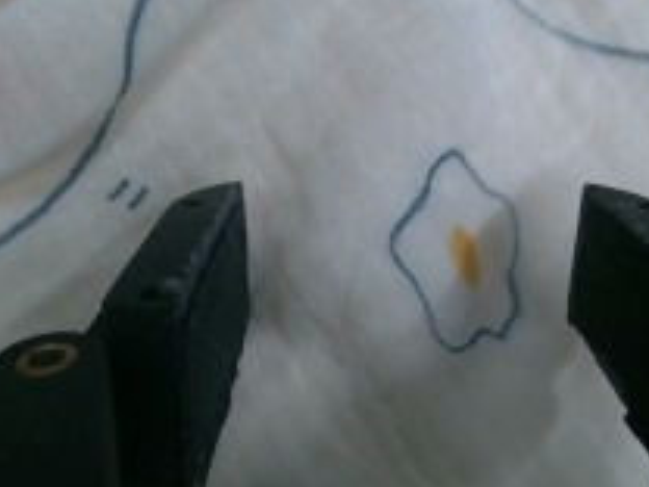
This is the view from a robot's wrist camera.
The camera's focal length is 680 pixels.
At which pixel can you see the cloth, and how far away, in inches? (363,98), 4.2 inches
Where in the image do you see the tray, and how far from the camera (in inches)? not found
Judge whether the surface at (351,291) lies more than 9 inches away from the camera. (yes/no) no
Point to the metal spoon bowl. not in view
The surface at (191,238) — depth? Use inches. 3.0
